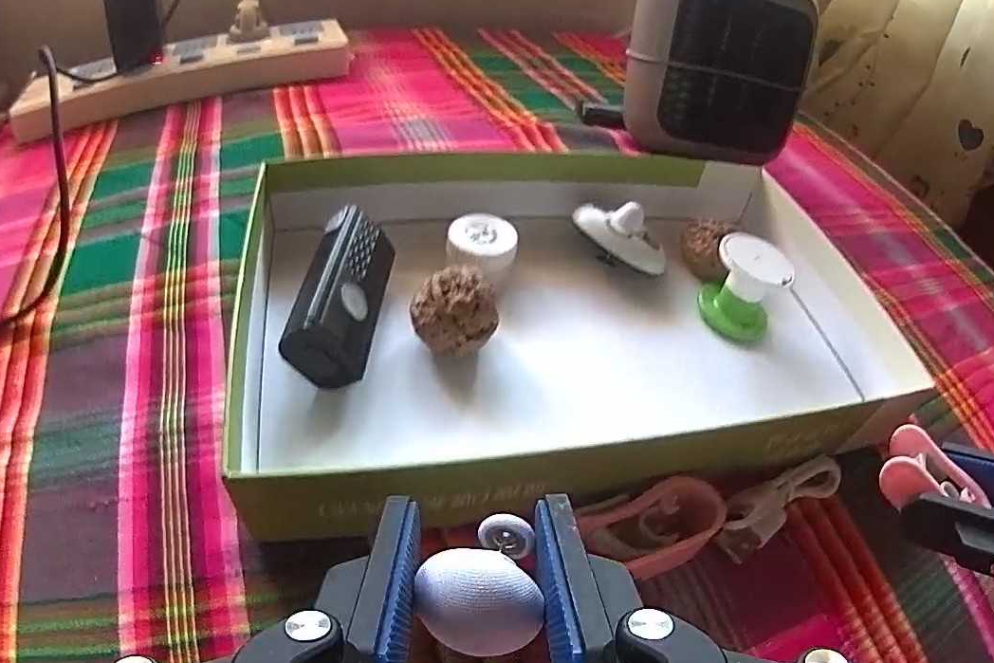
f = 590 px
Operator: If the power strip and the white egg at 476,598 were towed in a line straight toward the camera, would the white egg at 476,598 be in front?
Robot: yes
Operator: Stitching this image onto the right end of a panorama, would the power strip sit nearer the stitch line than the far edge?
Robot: yes
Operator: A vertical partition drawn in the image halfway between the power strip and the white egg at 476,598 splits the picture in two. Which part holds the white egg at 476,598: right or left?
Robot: right
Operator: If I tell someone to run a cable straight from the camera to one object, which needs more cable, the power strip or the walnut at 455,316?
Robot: the power strip
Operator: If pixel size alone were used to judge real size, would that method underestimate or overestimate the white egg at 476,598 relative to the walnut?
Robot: overestimate
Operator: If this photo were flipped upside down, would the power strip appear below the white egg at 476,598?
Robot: yes
